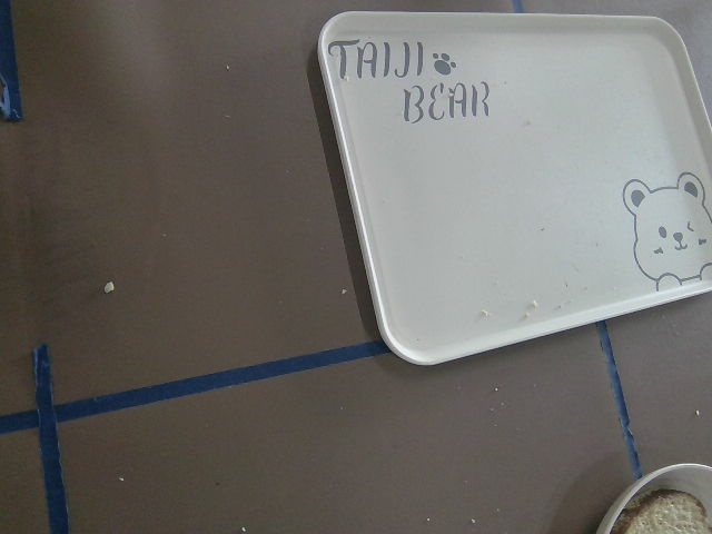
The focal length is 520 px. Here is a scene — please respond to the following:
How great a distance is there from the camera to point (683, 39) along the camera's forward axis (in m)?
0.52

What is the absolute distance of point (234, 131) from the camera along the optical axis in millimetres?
353

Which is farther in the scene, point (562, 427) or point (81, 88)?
point (562, 427)

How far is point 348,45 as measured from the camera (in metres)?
0.39

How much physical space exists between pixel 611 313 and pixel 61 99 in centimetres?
42.9

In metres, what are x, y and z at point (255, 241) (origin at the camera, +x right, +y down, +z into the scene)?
(-0.067, -0.019, 0.344)

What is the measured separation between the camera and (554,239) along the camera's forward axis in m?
0.42

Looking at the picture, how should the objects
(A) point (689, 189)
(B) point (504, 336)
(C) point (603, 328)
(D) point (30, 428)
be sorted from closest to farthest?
(D) point (30, 428), (B) point (504, 336), (C) point (603, 328), (A) point (689, 189)

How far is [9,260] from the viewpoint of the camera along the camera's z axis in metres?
0.30

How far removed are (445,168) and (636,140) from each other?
0.20 meters

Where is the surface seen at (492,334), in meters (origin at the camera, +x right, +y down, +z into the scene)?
(0.102, 0.048, 0.388)

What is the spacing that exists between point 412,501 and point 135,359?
202mm

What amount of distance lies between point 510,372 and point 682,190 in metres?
0.26

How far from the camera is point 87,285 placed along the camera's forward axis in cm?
30.7

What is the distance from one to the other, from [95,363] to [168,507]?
9.4cm

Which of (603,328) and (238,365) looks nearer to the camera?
(238,365)

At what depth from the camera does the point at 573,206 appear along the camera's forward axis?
0.44 m

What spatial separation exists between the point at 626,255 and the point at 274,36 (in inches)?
13.37

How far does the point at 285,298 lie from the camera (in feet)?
1.13

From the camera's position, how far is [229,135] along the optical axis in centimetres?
35.2

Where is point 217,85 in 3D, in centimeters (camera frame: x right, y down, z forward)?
(-9.5, -12.7, 35.5)

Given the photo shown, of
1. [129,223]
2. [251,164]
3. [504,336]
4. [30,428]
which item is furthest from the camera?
[504,336]
